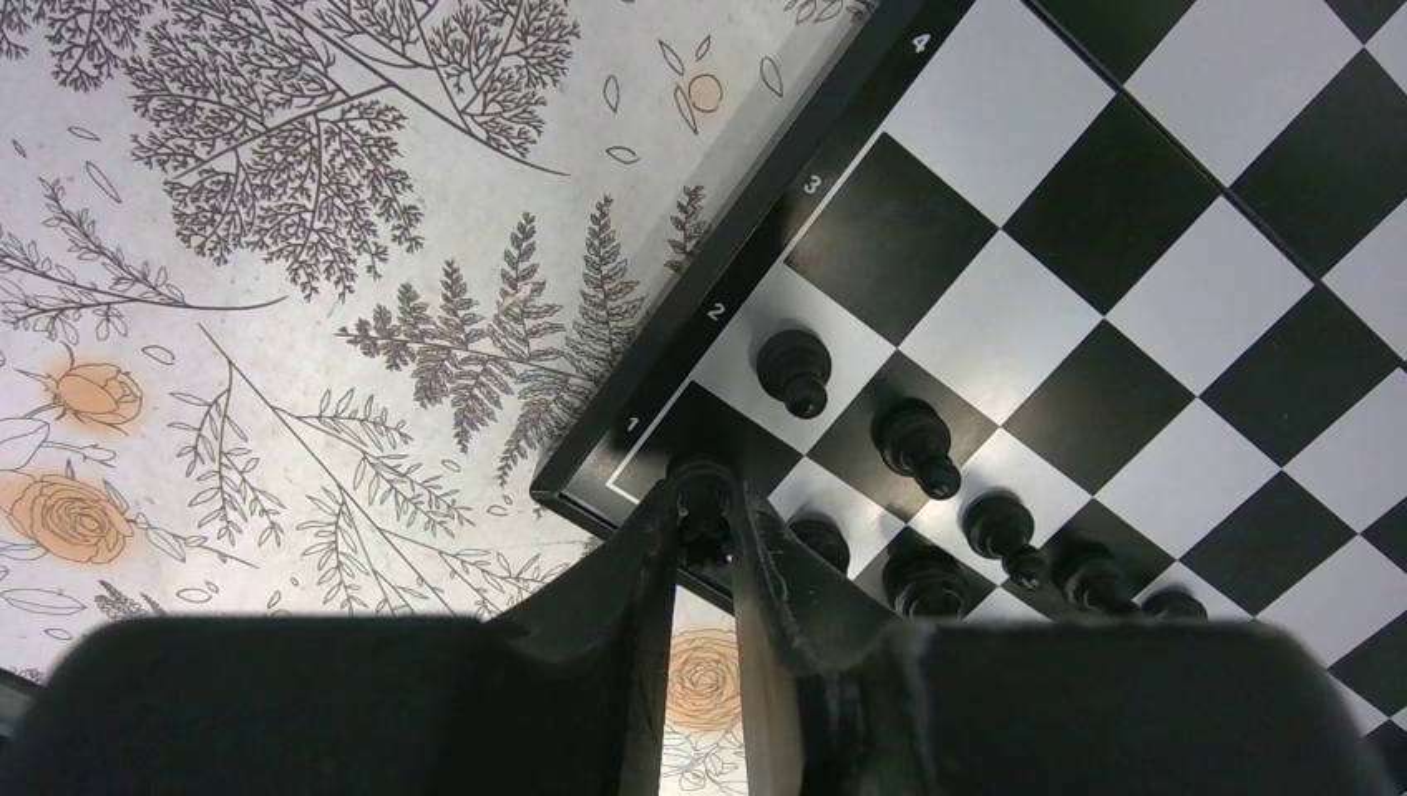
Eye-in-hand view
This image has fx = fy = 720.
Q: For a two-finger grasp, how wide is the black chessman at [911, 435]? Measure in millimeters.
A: 15 millimeters
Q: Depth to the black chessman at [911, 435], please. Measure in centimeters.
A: 15.4 centimeters
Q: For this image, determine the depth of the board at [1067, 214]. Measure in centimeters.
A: 14.4 centimeters
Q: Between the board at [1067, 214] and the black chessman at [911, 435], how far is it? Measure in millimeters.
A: 54 millimeters
